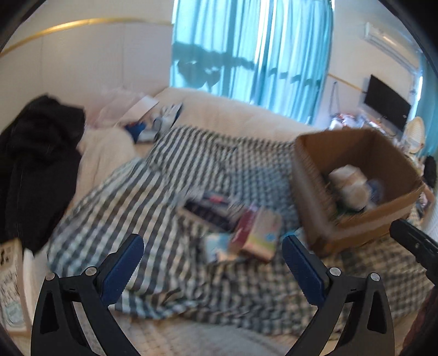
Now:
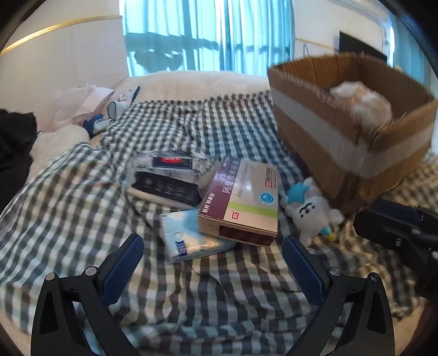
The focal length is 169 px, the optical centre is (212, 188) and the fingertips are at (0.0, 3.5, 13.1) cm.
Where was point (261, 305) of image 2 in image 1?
[255, 298]
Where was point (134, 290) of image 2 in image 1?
[182, 279]
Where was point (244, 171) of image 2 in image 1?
[260, 217]
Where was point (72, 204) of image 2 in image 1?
[140, 216]
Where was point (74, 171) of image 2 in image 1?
[141, 190]
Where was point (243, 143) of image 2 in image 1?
[263, 188]
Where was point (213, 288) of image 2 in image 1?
[226, 284]
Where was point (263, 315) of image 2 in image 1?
[255, 305]
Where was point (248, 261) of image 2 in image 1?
[251, 271]
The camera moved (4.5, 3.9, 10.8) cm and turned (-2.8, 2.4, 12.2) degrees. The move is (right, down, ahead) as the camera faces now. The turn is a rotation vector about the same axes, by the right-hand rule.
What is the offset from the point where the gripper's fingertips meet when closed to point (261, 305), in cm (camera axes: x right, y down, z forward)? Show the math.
Same point in image 1: (255, 298)
Lens distortion: too large to triangulate
Depth by eye ≈ 12.6 cm
Right of the camera ≈ 4.6 cm
Down from the camera ≈ 11.0 cm
Offset = (right, down, depth) - fingertips = (4.6, 11.0, 12.6) - (0.0, 3.5, 13.1) = (4.6, 7.5, -0.5) cm
Between the fingers? no
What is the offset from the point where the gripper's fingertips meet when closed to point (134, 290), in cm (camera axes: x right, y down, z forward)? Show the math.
Same point in image 1: (182, 279)
Lens distortion: too large to triangulate
Depth by eye ≈ 12.2 cm
Right of the camera ≈ -7.1 cm
Down from the camera ≈ 9.4 cm
Offset = (right, down, depth) - fingertips = (-7.1, 9.4, 12.2) - (0.0, 3.5, 13.1) = (-7.1, 5.9, -0.9) cm
Between the fingers? no
